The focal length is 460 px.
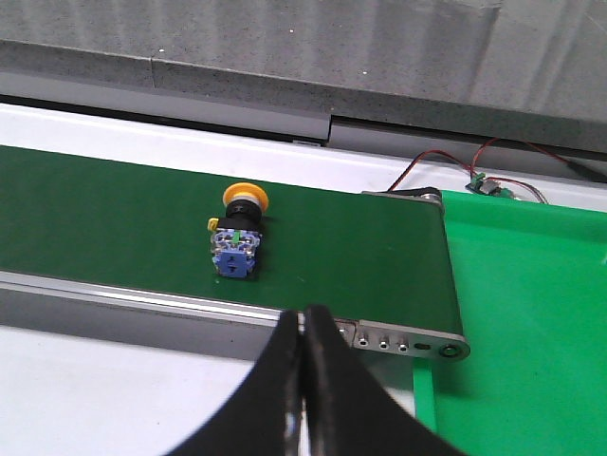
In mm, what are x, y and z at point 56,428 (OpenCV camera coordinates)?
(-180, 151, 336)

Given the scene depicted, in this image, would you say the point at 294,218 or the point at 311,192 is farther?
the point at 311,192

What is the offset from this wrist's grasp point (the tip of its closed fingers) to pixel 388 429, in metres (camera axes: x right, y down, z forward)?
(0.011, -0.002, -0.052)

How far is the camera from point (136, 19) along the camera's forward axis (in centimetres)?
61.0

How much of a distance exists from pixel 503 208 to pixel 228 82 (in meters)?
0.33

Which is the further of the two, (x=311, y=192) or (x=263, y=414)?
(x=311, y=192)

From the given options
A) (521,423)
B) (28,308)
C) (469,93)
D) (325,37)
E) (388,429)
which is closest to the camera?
(388,429)

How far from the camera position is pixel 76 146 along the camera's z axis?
559 millimetres

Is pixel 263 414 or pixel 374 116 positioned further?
pixel 374 116

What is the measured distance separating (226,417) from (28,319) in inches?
15.54

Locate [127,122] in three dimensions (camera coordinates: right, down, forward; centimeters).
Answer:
(-23.0, -12.2, 59.7)

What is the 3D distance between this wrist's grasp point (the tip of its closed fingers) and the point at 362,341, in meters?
0.23

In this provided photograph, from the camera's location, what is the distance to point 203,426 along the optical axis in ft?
0.22

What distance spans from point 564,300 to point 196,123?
45.7 cm

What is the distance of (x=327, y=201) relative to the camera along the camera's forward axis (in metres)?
0.43

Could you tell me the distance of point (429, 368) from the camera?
35.4cm

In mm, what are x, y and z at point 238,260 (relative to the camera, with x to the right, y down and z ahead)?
(-50, 31, 338)

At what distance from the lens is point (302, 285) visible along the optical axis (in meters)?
0.35

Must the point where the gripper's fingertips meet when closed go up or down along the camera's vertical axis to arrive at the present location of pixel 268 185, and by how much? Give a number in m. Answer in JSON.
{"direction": "up", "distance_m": 0.062}

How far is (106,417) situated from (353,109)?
0.39 metres

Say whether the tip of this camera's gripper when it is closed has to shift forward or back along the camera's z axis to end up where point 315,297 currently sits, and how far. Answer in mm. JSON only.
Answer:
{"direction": "forward", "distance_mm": 230}

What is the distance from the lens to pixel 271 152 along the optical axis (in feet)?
1.90

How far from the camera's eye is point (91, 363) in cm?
37.5

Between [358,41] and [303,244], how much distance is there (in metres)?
0.35

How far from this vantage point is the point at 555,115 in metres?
0.51

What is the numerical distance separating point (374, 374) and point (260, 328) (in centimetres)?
10.3

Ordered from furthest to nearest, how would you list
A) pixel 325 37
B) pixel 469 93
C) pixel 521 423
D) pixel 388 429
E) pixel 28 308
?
pixel 325 37, pixel 469 93, pixel 28 308, pixel 521 423, pixel 388 429
